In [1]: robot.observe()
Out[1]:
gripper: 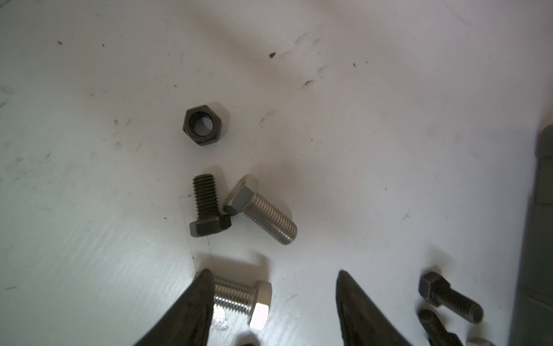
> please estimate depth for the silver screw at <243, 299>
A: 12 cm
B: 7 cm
A
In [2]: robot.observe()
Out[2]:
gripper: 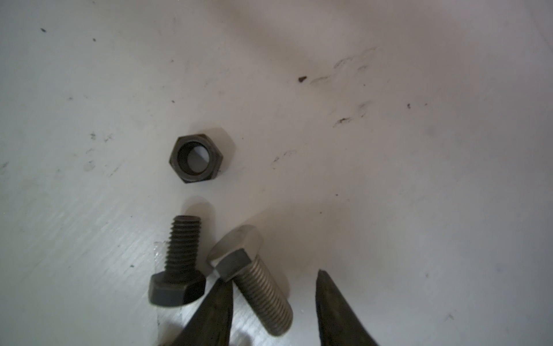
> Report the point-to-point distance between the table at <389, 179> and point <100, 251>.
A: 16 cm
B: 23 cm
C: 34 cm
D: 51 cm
A
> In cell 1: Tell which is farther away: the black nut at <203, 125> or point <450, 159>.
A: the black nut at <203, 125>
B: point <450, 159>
B
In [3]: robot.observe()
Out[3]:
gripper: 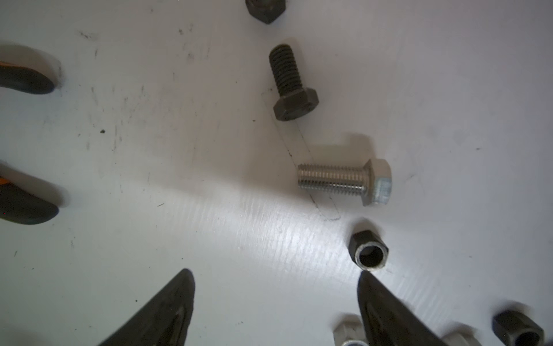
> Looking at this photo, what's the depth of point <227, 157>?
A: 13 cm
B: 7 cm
A
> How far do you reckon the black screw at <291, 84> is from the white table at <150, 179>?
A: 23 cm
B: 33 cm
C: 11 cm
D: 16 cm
C
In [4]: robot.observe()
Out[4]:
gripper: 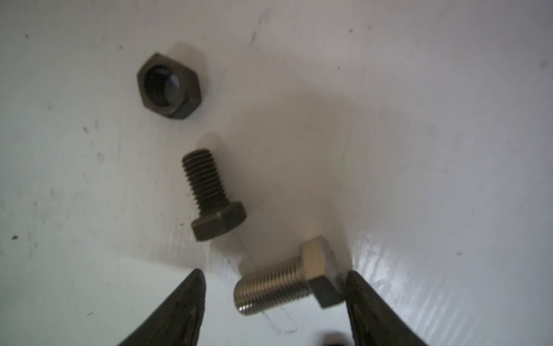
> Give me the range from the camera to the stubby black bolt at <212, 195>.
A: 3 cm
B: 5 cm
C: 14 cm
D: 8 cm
D
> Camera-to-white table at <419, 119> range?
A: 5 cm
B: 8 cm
B
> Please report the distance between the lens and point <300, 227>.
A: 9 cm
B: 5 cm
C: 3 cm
A
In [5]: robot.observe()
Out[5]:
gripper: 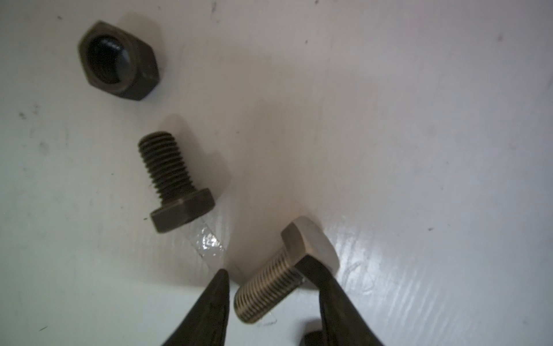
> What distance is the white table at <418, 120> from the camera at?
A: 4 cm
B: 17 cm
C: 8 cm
C
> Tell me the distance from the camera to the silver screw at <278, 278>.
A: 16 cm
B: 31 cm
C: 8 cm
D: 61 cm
C
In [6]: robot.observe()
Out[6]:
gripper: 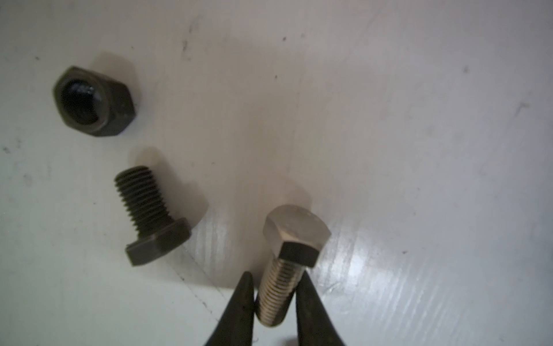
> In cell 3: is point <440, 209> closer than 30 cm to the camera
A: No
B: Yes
B
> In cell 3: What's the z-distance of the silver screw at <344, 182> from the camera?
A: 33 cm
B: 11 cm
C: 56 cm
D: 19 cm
B
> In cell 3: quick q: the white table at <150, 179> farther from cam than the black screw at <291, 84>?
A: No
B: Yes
B
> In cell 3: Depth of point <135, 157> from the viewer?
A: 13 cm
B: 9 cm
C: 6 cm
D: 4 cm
A
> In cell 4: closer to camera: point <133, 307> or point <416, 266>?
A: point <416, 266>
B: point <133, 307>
A
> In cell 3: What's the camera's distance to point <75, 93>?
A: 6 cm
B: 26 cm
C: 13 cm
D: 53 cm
C
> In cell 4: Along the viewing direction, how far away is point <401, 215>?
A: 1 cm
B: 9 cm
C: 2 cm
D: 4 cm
B
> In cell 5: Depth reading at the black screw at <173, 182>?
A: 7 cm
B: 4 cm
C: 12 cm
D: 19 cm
A
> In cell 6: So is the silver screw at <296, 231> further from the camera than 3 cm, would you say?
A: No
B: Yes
B
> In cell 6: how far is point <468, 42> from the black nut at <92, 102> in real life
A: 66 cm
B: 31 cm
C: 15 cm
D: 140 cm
C
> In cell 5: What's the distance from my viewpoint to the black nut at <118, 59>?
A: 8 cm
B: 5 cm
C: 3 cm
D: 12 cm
A
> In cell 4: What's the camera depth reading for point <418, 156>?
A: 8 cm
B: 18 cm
A
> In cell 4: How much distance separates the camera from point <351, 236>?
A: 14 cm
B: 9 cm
B
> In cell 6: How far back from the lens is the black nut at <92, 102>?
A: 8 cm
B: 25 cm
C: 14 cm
A
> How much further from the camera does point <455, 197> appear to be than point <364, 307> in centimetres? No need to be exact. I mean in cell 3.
3 cm
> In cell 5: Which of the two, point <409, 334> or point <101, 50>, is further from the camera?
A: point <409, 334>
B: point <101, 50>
A
